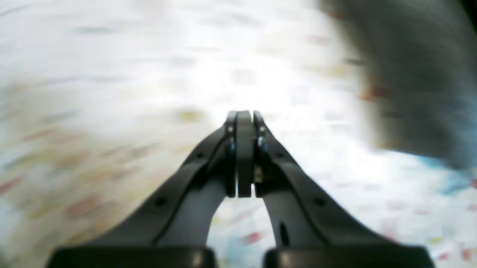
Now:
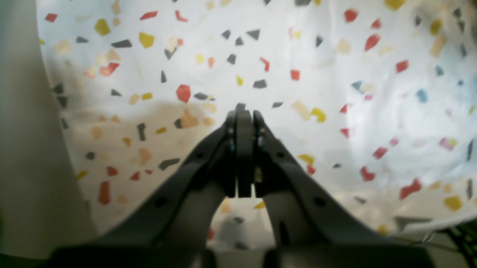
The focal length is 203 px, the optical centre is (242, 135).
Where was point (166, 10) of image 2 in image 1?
[58, 128]
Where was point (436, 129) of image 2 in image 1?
hidden
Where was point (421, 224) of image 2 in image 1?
out of view
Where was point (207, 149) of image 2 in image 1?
on the gripper
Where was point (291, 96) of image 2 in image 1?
hidden
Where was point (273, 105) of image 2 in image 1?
hidden
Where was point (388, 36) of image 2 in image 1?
hidden
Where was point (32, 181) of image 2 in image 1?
out of view
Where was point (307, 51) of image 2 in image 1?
hidden
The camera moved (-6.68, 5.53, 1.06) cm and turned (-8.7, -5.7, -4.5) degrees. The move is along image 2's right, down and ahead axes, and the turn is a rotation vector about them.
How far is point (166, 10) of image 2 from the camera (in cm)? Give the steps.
Same point in image 1: (58, 128)
Lens distortion: small
With the camera's turn undone = (58, 128) rotated by (8.7, 5.7, 4.5) degrees = (91, 86)
Parallax in y = 86 - 10 = 76 px
Pixels from centre = 86 - 135 = -49 px
Depth = (focal length × move down - pixels from centre × move ahead) / parallax = (203 × 5.53 - (-49) × 1.06) / 76 = (1122.59 - (-51.94)) / 76 = 1174.53 / 76 = 15.5 cm
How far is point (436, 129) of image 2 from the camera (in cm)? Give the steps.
Same point in image 1: hidden, so can't triangulate
Depth by eye ≈ 14.3 cm
